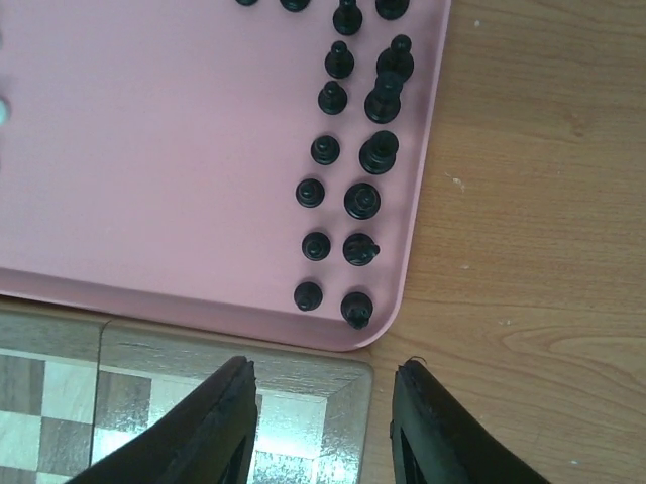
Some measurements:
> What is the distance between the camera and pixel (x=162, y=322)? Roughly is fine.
0.21 meters
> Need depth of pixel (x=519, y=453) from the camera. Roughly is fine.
0.22 meters
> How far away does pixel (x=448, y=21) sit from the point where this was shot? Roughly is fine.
0.21 meters
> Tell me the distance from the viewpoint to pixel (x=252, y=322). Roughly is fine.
0.22 meters
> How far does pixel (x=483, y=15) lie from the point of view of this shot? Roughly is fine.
0.21 meters
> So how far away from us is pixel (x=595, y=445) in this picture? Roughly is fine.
0.22 meters
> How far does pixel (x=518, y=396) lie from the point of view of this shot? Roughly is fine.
0.22 meters
